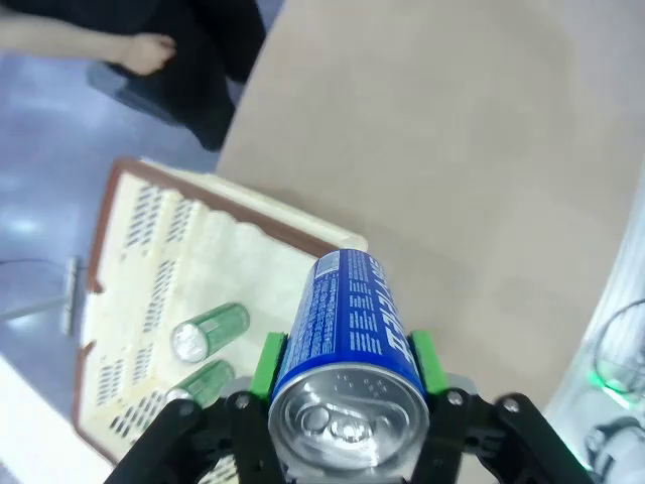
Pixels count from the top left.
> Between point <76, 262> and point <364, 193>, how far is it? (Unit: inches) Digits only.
70.8
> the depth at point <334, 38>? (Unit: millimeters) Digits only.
458
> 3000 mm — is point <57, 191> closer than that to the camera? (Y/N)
Y
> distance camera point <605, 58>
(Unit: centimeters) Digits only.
37.5
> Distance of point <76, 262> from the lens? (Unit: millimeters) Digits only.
1643
